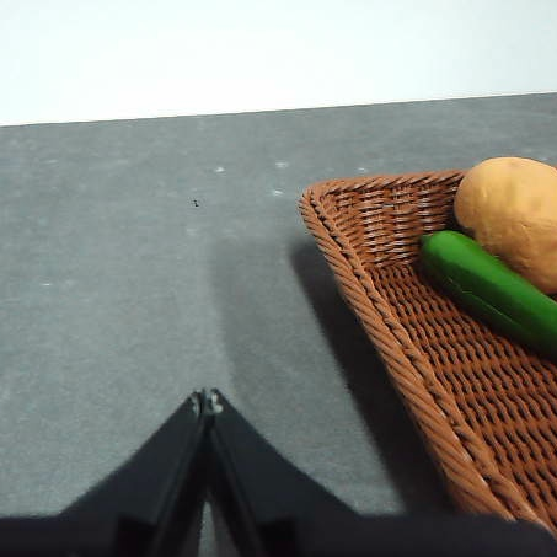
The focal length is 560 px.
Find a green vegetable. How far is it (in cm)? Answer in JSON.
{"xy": [505, 296], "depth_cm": 30.4}
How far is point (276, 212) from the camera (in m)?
0.49
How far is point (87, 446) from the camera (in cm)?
27.2
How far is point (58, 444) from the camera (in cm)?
27.4
